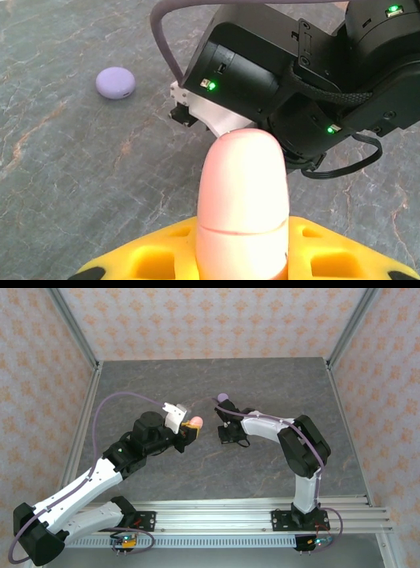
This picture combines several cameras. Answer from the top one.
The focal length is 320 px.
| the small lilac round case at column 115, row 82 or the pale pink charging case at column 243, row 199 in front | the pale pink charging case |
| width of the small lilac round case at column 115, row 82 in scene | 4.9 cm |
